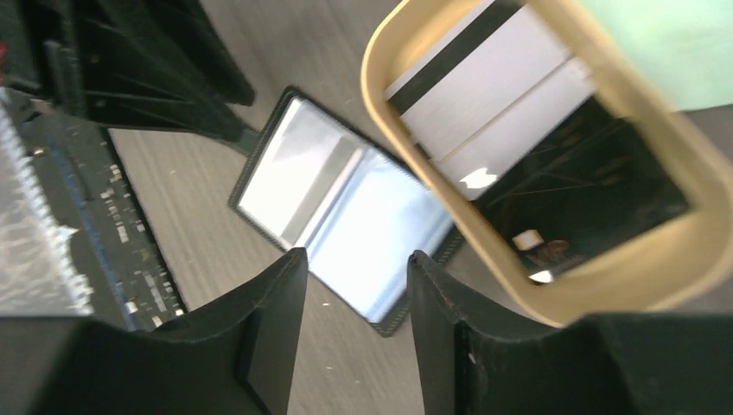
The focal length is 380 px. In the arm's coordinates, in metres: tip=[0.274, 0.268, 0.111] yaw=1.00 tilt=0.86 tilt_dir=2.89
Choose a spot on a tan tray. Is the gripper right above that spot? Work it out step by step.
Tan tray: pixel (672, 263)
Going straight down, the gripper lands at: (407, 230)
Gap right in the picture: about 0.135 m
Gap up in the picture: about -0.009 m
Picture right, in the arm's axes = (cos(yaw), sin(yaw)) = (cos(1.00), sin(1.00)) = (0.540, 0.841)
Picture up, in the arm's axes = (-sin(yaw), cos(yaw)) = (-0.841, 0.540)
Move = gap right * picture right + gap up * picture up = 0.135 * (0.540, 0.841) + (-0.009) * (-0.841, 0.540) = (0.080, 0.109) m
Goal = tip + move = (0.274, 0.268) + (0.080, 0.109) = (0.354, 0.377) m
Length of the move = sqrt(0.080^2 + 0.109^2) = 0.135 m
Lined up (within 0.02 m)? 0.135 >= 0.02, so no
